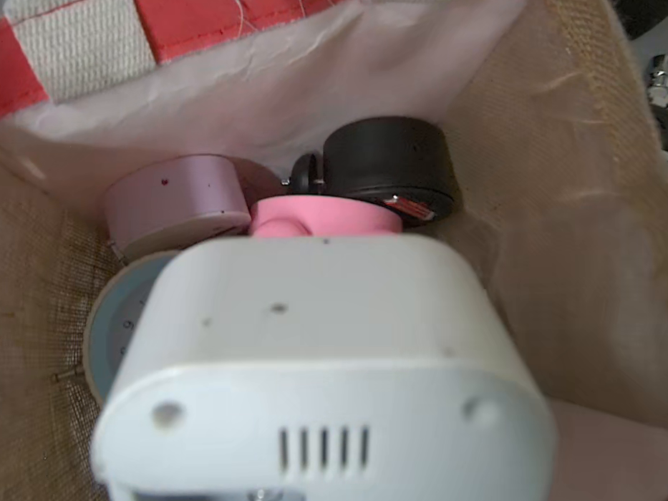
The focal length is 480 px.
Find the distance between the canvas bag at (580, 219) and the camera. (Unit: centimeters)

Roughly 20.9 centimeters from the viewpoint.

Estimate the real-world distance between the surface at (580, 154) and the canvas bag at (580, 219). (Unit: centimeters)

Close to 2.7 centimeters.

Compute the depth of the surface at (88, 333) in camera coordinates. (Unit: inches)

About 8.7 inches from the camera.

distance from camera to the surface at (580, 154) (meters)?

Estimated at 0.195 meters.

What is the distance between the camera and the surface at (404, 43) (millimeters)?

I'd estimate 216 millimeters.

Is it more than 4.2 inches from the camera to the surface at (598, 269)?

yes

